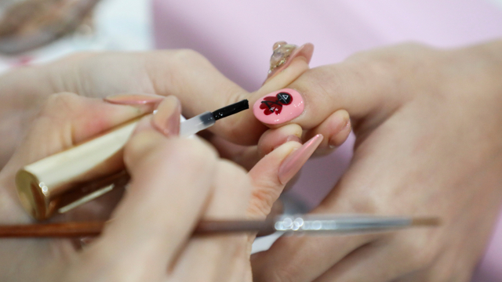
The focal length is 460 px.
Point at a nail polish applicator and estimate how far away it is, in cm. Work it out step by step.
Position in the image: (91, 167)
Endpoints: (20, 200), (246, 99)
Size in the image = √((246 - 20)² + (200 - 99)²) = 248 px
Actual size ≈ 7.0 cm
Distance from the camera = focal length × actual size / size in the image = 460 × 7.0 / 248 = 13.0 cm
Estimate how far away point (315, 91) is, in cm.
16.6
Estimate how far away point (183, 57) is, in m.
0.192
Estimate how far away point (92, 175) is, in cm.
13.1
